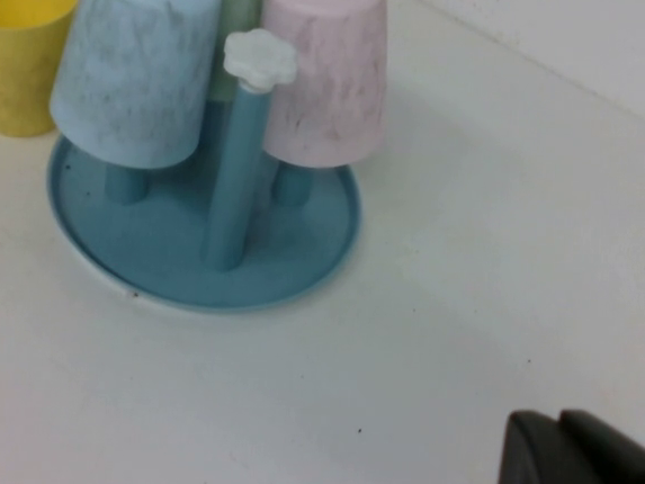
Prompt: Planning a pinch grasp on the white flower cap: how wide is it?
Response: Around 3.1 centimetres

Prompt: Taking depth into account, what's the distance between the blue stand @ (161, 258) and the white flower cap @ (260, 57)?
Response: Around 14.1 centimetres

Prompt: As seen in the photo, which lies farther from the camera: the blue stand or the white flower cap?
Response: The blue stand

